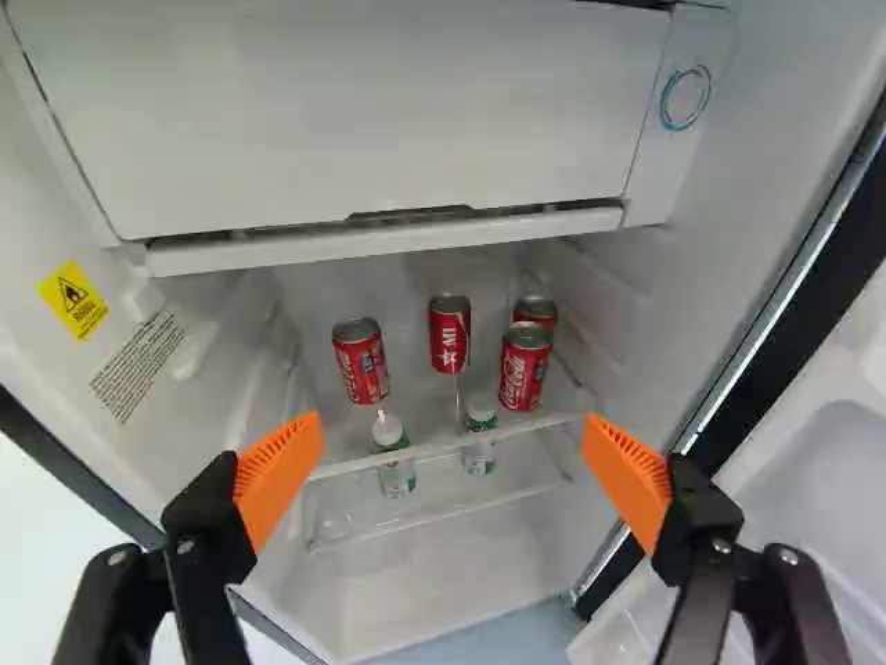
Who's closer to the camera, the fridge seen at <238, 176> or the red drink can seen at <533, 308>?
fridge
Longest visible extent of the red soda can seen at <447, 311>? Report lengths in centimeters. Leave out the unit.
11.1
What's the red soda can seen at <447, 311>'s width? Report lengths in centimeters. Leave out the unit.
5.3
